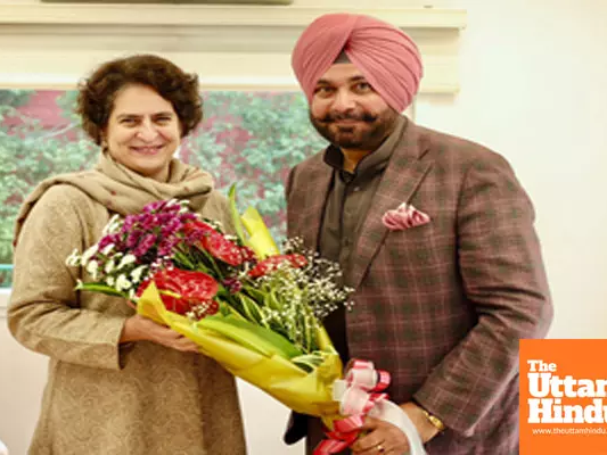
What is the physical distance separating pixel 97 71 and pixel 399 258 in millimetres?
914

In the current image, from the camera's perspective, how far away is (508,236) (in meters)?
1.50

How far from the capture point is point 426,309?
158 cm

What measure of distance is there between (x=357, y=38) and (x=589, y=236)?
1.76 m

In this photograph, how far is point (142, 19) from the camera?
9.00ft

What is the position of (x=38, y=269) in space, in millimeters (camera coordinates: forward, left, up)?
(1566, 604, -95)

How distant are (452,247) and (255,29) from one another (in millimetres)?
1594

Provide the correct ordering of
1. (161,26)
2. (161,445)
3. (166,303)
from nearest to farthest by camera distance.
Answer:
1. (166,303)
2. (161,445)
3. (161,26)

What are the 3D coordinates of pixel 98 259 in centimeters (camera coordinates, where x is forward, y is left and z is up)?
(141, 42, -7)

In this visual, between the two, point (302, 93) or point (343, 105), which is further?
point (302, 93)

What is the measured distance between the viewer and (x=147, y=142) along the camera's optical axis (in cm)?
175

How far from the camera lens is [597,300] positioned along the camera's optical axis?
2906mm

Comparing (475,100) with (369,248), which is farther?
(475,100)

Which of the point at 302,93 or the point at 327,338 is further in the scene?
the point at 302,93

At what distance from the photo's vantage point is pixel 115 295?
1.54 metres

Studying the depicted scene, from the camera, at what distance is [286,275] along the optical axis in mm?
1431

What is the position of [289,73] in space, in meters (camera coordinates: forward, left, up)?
(2.83, 0.06, 0.63)

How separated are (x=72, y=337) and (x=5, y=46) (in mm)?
1761

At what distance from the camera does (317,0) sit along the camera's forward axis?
9.19ft

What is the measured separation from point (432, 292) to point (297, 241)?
0.36 meters

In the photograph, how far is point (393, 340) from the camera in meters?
1.59

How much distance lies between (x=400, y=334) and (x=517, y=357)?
0.85 ft

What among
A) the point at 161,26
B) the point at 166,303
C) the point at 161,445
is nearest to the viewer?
the point at 166,303
